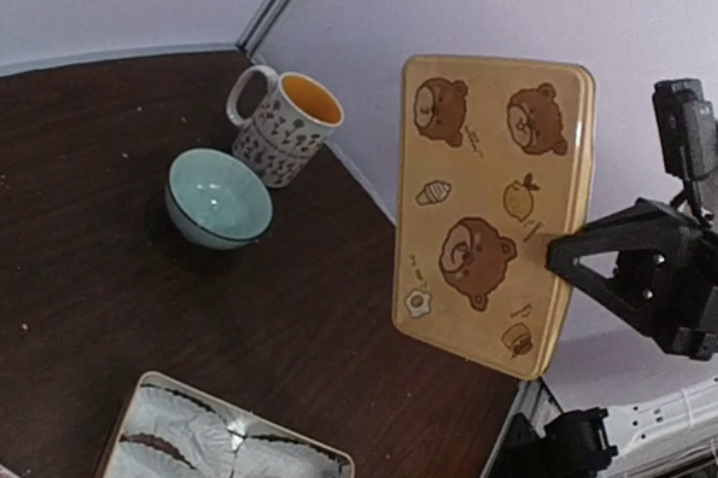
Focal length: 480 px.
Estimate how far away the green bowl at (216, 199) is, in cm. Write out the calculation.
Actual size ≈ 10.7 cm
Edge pixels: (167, 187), (272, 214)
Apparent size = √((272 − 167)² + (214 − 187)²) = 108 px
Depth = focal length × actual size / apparent size = 480 × 10.7 / 108 = 47.6 cm
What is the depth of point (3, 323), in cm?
32.0
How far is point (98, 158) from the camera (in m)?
0.451
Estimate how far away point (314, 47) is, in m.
0.716
